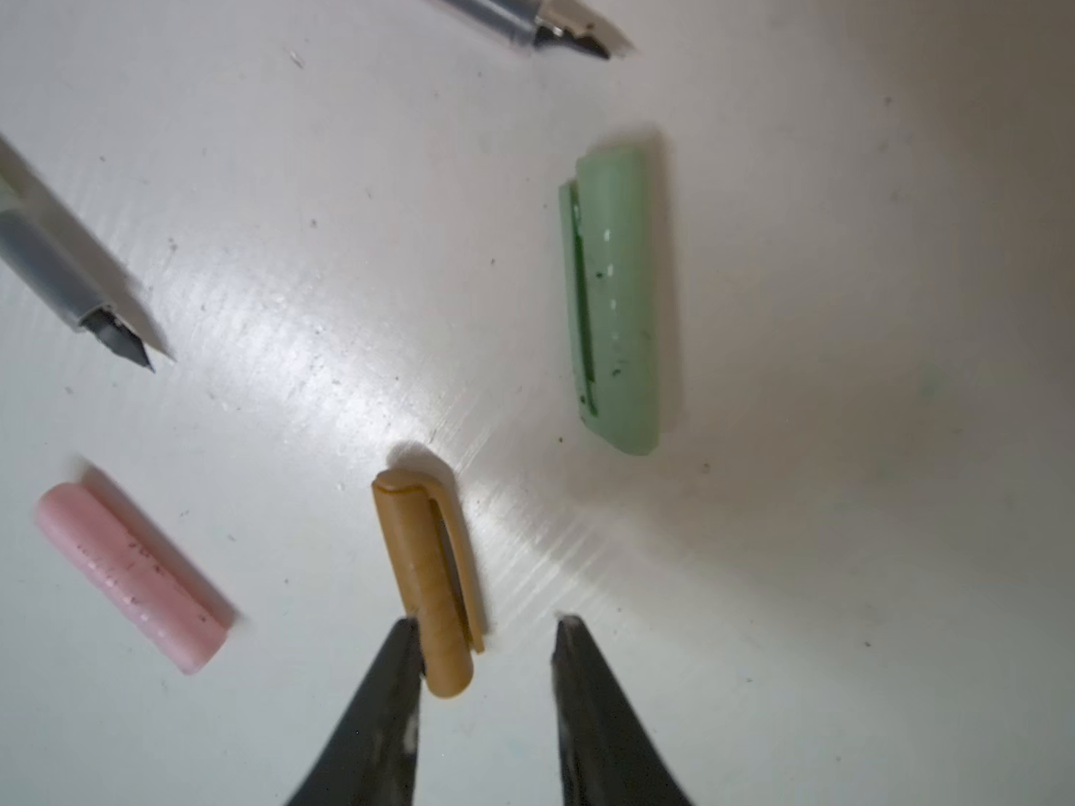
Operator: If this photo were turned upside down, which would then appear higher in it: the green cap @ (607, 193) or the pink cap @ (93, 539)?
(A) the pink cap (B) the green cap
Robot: A
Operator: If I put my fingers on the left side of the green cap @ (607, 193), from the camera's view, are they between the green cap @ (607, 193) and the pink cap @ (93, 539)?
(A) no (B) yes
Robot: B
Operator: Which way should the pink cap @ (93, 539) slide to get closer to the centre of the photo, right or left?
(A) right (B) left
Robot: A
